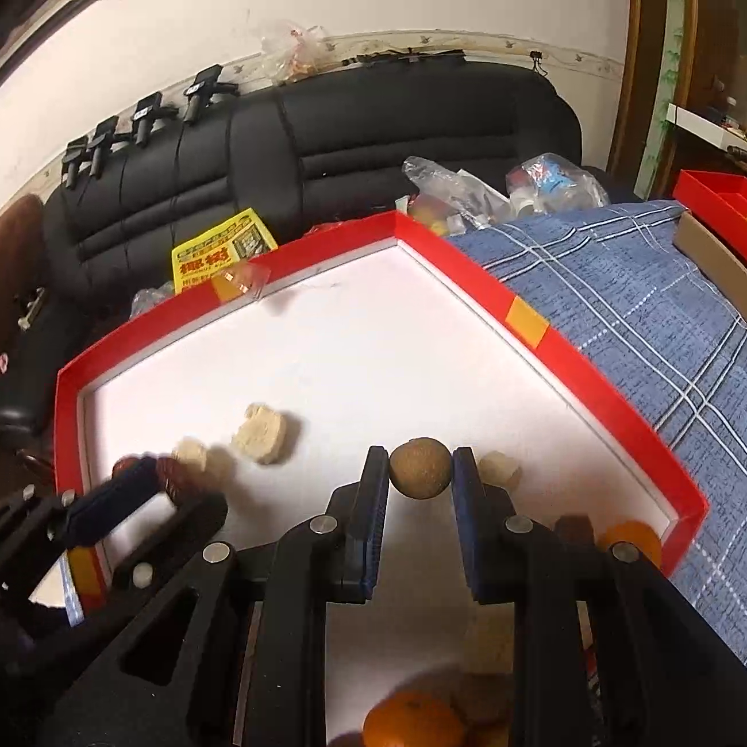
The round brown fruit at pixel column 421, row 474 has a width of 0.02 meters.
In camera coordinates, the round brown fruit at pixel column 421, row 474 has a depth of 0.11 meters.
